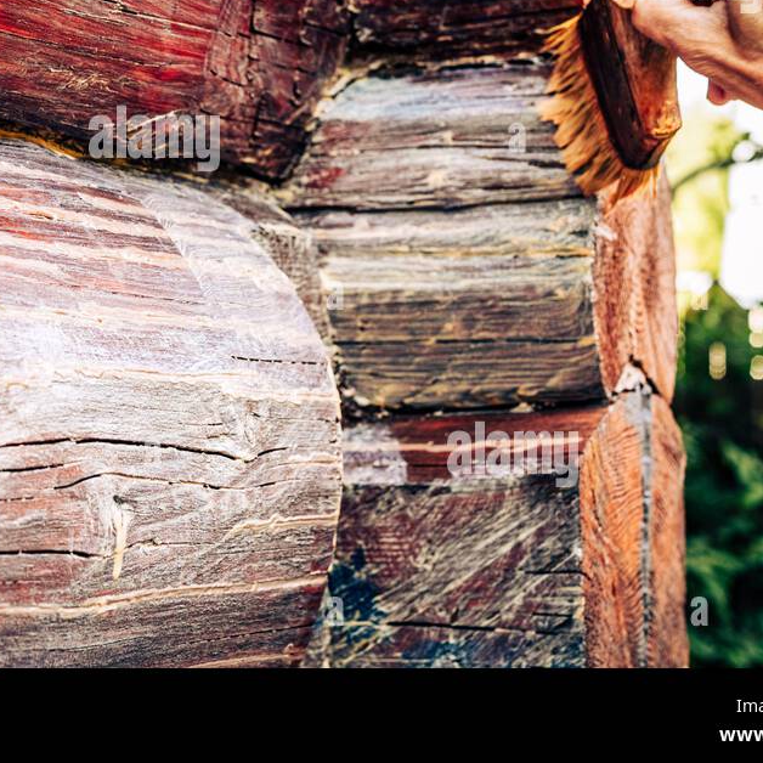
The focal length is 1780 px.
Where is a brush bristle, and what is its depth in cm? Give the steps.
Position in the image: (585, 120)
Edge pixels: (549, 30), (614, 199)
Size in the image = sqrt((614 - 549)^2 + (199 - 30)^2) = 181 px
Physical size: about 10.4 cm
Depth = focal length * physical size / size in the image = 1780 * 10.4 / 181 = 102.3 cm
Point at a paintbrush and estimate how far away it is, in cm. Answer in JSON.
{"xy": [617, 80], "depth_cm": 100.2}
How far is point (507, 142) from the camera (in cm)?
102.0
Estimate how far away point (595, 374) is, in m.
0.992
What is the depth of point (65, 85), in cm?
91.1
